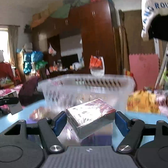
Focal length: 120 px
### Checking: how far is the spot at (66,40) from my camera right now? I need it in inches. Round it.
134 in

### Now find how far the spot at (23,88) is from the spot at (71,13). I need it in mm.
2301 mm

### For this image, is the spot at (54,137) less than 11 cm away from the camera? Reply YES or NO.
YES

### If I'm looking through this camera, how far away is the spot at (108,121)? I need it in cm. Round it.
13 cm

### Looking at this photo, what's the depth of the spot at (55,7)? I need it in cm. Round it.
282 cm

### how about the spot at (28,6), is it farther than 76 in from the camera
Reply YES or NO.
YES

